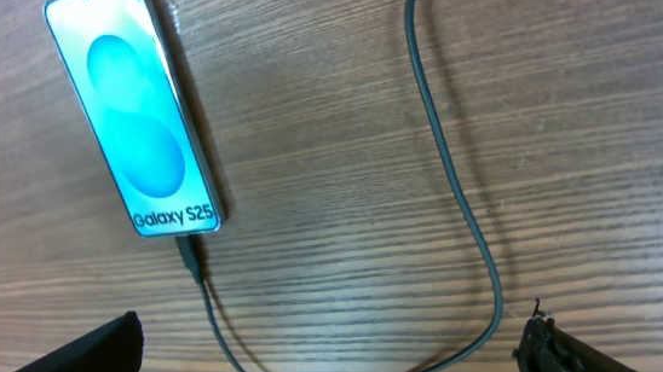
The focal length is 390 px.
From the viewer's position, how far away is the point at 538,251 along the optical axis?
0.626 ft

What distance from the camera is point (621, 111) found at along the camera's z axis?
16.2cm

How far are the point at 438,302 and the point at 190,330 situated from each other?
0.18m

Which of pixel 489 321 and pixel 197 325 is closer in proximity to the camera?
pixel 489 321

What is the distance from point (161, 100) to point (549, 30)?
0.19m

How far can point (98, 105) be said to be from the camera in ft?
0.75

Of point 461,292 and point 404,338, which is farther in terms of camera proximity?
point 404,338

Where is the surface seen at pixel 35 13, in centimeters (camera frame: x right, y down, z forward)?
(-17.4, -10.2, 23.1)

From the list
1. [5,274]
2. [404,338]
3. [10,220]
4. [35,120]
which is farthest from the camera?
[5,274]

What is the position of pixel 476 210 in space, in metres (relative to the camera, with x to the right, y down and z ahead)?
(0.071, 0.012, 0.193)

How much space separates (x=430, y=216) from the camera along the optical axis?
201 millimetres

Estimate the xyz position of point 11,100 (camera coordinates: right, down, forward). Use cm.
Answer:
(-21.3, -5.7, 26.0)

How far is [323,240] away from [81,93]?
167 millimetres

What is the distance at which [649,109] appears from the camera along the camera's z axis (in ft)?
0.52

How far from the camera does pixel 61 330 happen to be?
331 millimetres

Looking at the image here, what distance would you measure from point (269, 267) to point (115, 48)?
15.1 centimetres

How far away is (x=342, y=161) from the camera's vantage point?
0.20 metres

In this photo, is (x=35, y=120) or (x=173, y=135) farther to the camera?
(x=35, y=120)

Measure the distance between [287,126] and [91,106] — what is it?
123 millimetres

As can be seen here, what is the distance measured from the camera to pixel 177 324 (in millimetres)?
286

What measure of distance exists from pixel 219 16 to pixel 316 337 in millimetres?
197

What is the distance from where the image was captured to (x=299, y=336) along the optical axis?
0.836 feet

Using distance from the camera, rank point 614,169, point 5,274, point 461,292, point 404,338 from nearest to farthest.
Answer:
point 614,169
point 461,292
point 404,338
point 5,274
